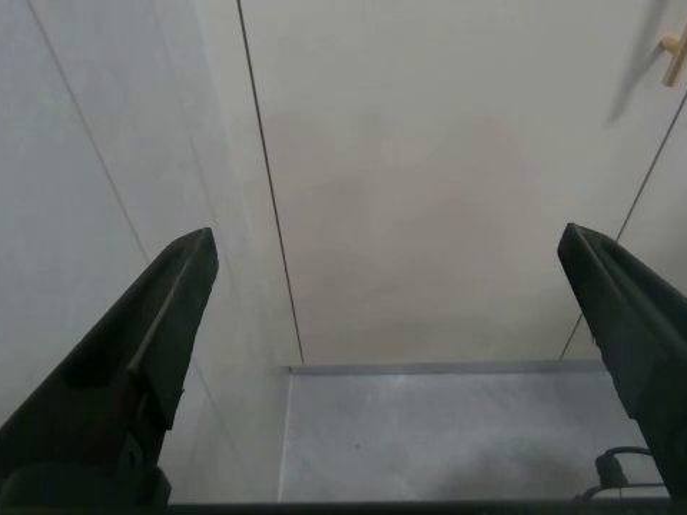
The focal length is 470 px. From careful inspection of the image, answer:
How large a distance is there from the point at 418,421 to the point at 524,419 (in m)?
0.17

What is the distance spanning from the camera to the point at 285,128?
0.46 metres

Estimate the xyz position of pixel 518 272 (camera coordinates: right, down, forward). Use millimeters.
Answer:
(221, 19, 579)

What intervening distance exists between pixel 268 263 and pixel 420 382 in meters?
0.37

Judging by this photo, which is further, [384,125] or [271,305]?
[271,305]

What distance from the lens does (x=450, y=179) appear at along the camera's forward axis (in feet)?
1.60

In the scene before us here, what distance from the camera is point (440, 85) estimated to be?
1.366 ft

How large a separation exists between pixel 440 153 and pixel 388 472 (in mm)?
480

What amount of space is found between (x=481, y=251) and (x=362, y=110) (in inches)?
9.03

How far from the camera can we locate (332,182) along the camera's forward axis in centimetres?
49.8

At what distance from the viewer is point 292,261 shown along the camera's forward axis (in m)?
0.58

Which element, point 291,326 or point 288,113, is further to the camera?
point 291,326

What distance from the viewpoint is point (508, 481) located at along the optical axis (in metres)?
0.68

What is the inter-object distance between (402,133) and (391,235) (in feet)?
0.43

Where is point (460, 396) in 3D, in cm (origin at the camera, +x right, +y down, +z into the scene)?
(19.7, 23.4, 77.2)

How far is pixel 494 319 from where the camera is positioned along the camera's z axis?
650mm

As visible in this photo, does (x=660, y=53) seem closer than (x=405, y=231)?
Yes

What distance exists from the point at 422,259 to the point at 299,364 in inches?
11.09

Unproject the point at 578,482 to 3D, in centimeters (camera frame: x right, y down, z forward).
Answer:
(35.2, 33.7, 67.5)

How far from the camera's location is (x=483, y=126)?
44.3 cm

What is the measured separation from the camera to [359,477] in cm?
68.4
